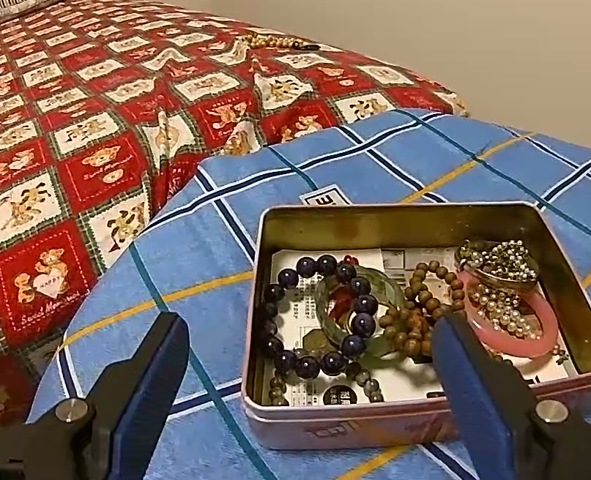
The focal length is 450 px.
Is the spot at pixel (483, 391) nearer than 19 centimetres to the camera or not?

Yes

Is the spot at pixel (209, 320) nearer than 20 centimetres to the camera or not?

No

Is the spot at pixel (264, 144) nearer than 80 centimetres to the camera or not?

Yes

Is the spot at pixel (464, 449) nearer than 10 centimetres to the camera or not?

No

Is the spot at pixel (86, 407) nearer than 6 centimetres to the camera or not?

No

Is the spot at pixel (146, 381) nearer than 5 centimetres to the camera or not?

No

